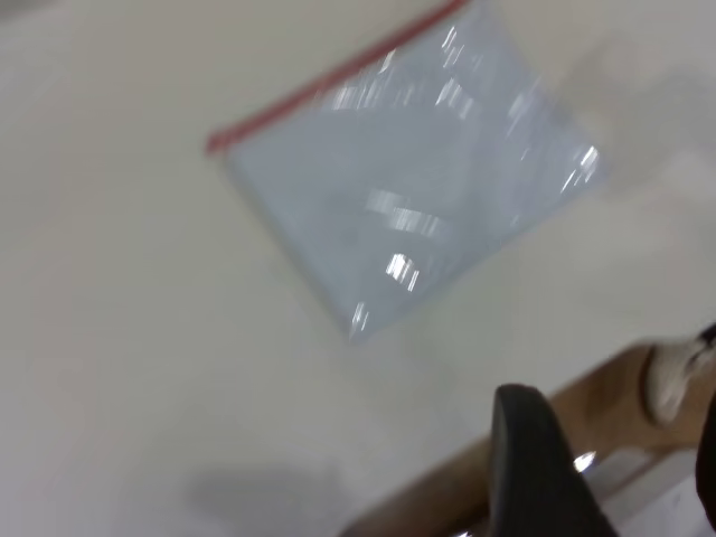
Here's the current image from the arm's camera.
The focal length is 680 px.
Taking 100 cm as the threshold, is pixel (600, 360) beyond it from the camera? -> Nope.
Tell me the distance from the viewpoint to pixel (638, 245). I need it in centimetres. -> Around 68.0 cm.
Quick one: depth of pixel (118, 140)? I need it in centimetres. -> Around 63.3 cm.
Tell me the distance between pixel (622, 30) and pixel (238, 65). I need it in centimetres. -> Around 41.1 cm.
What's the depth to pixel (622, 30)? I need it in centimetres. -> Around 74.5 cm.
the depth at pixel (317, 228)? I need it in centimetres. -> Around 63.5 cm.
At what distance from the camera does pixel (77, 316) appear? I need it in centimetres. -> Around 58.5 cm.
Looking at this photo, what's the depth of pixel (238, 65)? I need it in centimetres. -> Around 67.0 cm.
